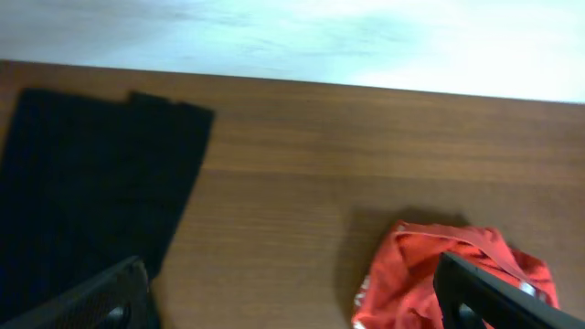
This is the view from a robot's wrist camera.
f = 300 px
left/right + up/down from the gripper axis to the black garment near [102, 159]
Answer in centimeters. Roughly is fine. left by 26, down by 10
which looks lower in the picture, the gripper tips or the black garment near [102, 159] the gripper tips
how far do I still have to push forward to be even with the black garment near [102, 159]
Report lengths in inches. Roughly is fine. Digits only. 11
